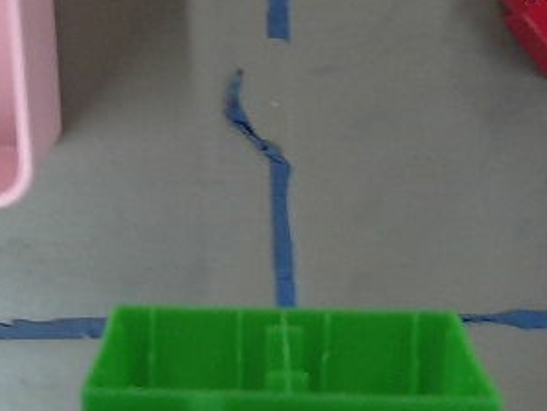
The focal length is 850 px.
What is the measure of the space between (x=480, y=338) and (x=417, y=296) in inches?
1.47

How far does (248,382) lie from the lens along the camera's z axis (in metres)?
0.159

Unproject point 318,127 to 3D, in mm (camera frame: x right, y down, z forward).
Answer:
(21, -36, 400)

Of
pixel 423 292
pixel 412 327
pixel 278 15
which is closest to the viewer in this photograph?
pixel 412 327

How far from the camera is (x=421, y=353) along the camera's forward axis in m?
0.158

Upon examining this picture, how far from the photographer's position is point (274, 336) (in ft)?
0.509

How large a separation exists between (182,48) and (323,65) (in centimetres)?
6.6

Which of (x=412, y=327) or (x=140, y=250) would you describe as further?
(x=140, y=250)

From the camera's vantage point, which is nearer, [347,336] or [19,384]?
[347,336]

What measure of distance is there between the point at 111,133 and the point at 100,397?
273 millimetres

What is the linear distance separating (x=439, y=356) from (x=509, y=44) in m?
0.272

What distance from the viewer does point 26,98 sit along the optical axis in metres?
0.292

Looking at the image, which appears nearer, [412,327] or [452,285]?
[412,327]

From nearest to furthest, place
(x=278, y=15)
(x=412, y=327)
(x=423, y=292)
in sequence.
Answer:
(x=412, y=327), (x=278, y=15), (x=423, y=292)

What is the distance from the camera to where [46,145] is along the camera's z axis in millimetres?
336

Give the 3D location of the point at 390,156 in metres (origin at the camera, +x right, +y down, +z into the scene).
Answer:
(0.054, -0.023, 0.404)

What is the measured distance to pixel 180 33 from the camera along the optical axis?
0.388 metres

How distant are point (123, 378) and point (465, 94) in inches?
11.18

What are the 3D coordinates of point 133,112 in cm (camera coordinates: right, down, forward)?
(-6.5, -4.3, 39.4)

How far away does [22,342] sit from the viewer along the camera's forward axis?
41.0 cm

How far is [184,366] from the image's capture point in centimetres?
15.9

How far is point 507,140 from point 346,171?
0.250 feet

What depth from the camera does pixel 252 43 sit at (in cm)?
39.1
